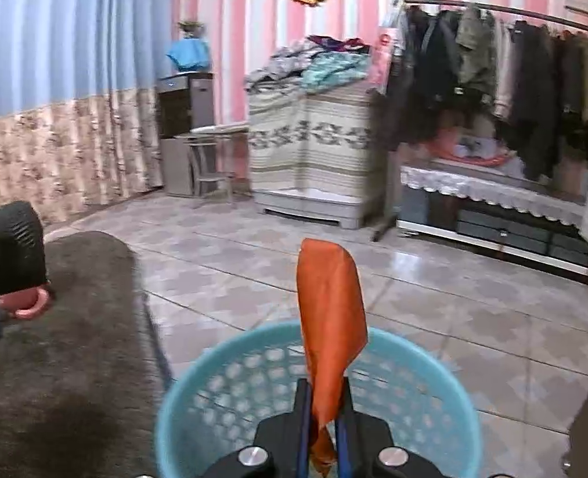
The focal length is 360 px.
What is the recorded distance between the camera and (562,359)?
0.936 meters

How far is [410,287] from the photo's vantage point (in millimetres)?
1428

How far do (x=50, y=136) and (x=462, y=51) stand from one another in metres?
2.682

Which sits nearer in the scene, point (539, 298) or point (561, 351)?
point (561, 351)

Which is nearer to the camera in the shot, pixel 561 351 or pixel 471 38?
pixel 561 351

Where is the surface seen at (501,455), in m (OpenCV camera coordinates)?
(0.504, 0.509, 0.640)

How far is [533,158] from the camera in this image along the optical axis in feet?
4.414

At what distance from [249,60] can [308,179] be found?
4.088ft

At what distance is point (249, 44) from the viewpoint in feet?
8.182

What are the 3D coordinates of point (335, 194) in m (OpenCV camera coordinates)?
(0.234, -0.257, 2.019)

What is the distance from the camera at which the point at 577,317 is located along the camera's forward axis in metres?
1.160

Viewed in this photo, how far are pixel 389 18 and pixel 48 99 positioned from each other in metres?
2.334

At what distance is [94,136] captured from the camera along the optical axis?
2.470 m

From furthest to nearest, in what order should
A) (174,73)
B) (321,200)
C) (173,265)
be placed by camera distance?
(174,73) > (321,200) > (173,265)

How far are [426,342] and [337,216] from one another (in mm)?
1100

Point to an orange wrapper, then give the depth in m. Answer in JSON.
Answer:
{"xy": [330, 319], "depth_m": 0.115}

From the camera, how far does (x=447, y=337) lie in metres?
1.105

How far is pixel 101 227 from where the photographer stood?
229.3 centimetres
